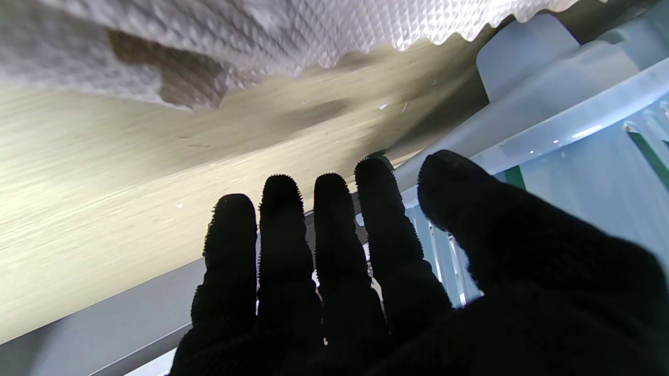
- As seen in the photo, which lies farther from the camera: the point at [491, 17] or the point at [439, 80]?
(A) the point at [439, 80]
(B) the point at [491, 17]
- (A)
- Check whether the distance from the camera to the point at [346, 77] is below 10 in.
(A) Yes
(B) No
- (A)
- Distance of the point at [337, 27] from the lens?
(A) 6 in
(B) 4 in
- (B)
- How far into the scene is the point at [134, 148], counting from the camera?
(A) 5 in
(B) 2 in
(C) 9 in
(D) 1 in
- (A)
